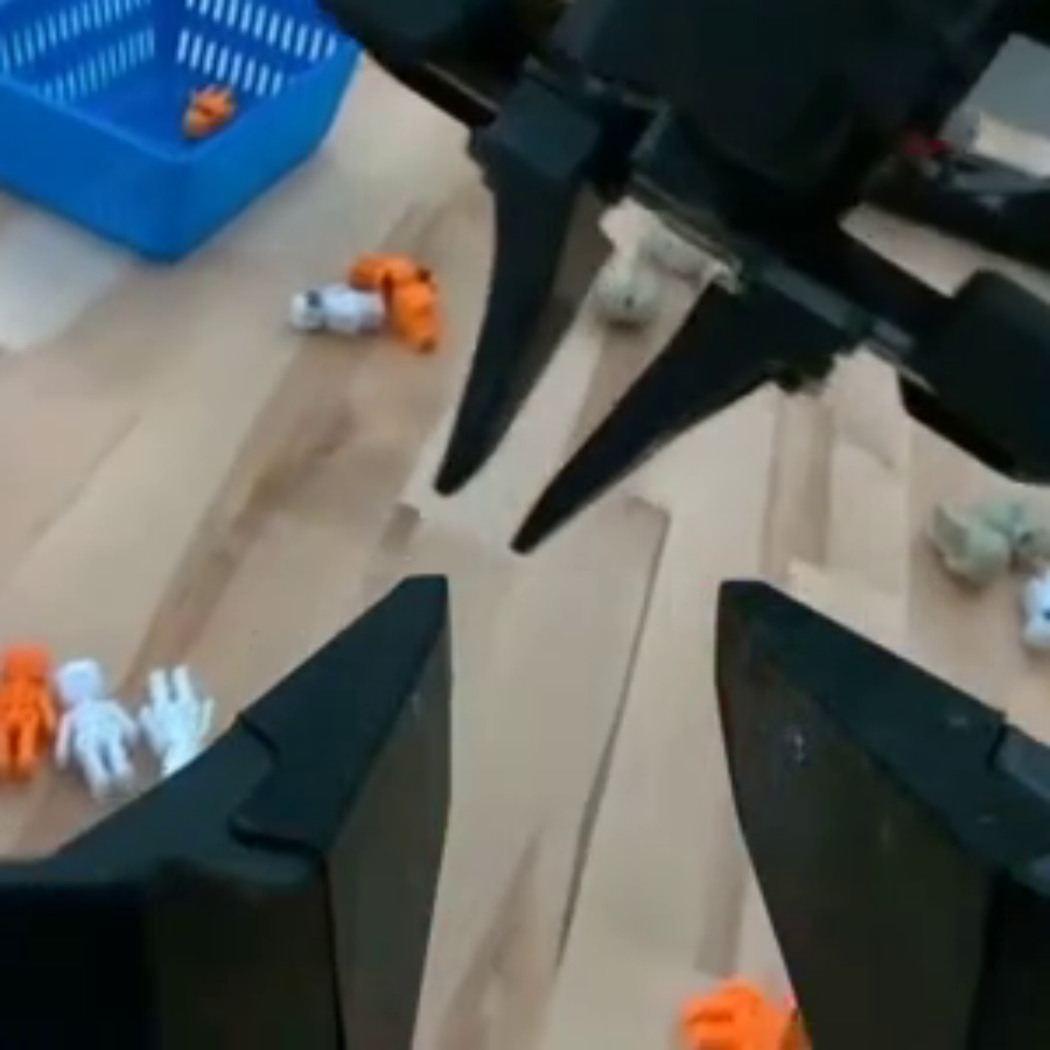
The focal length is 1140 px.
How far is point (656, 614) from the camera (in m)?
0.363
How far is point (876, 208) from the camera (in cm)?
59.7
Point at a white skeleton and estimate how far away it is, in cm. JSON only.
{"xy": [99, 729], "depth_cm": 27.9}
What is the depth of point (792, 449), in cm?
44.0
